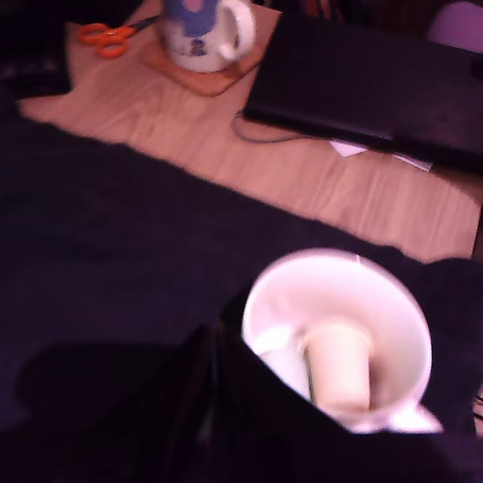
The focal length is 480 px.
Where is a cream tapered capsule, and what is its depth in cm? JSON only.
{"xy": [339, 368], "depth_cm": 23.6}
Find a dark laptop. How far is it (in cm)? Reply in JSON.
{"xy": [381, 80], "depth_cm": 40.7}
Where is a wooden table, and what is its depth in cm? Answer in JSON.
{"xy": [296, 165], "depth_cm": 37.8}
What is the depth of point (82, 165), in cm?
33.3
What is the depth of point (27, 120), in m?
0.369
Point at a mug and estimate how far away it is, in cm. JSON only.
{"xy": [275, 281], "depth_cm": 22.7}
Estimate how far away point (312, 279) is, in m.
0.237
